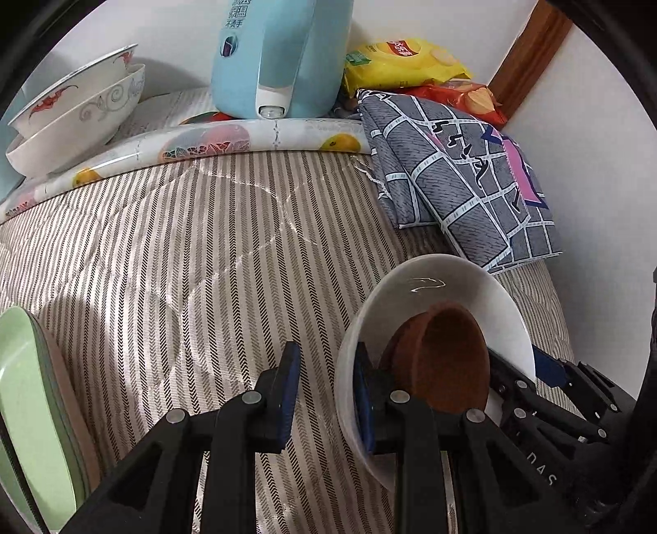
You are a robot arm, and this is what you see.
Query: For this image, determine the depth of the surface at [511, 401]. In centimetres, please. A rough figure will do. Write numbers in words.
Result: nine centimetres
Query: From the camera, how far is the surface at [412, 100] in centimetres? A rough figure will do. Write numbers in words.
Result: eighteen centimetres
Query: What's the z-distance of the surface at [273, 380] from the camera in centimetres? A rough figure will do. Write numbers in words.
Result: eight centimetres
